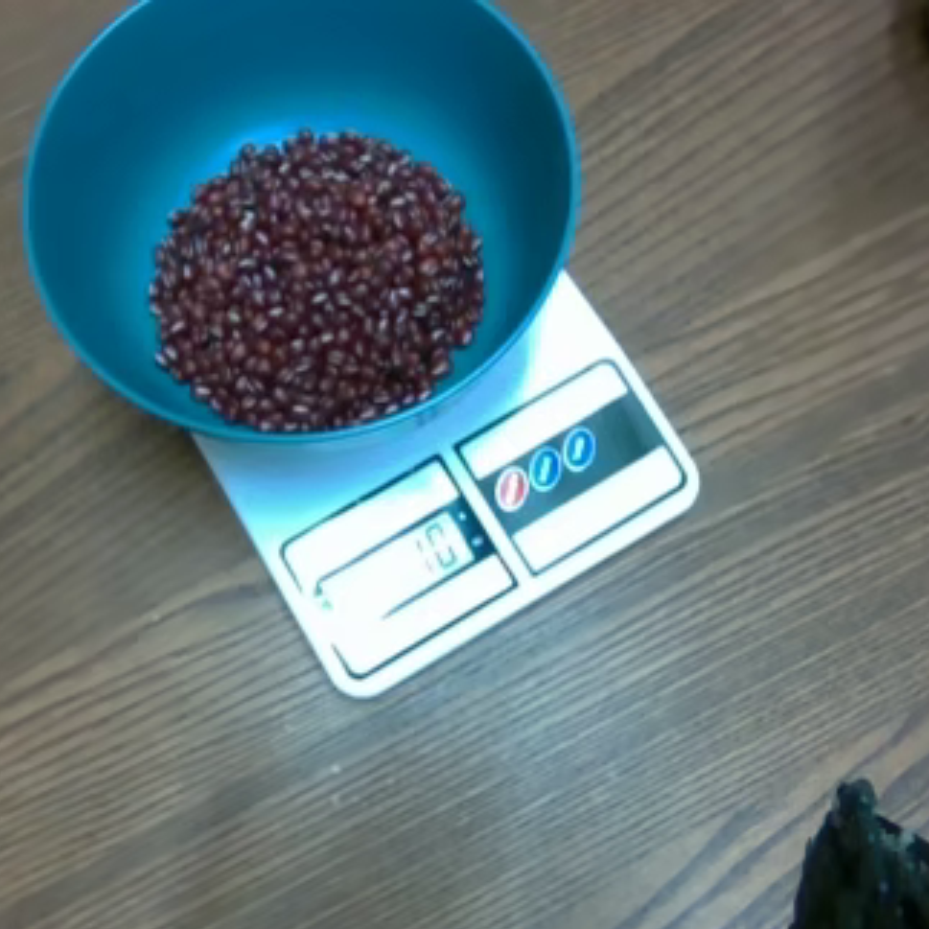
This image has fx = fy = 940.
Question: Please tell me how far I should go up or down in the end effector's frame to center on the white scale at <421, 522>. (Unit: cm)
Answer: down by 7.6

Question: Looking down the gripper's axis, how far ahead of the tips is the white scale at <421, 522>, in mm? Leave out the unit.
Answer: 231

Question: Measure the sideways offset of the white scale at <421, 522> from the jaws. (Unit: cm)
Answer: right by 1.8

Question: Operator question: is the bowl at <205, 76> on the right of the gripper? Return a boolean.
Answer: false

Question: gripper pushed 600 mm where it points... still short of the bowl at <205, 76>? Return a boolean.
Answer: false

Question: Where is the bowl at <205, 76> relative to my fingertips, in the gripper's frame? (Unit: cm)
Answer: left by 5.8 / up by 6.9 / forward by 29.1

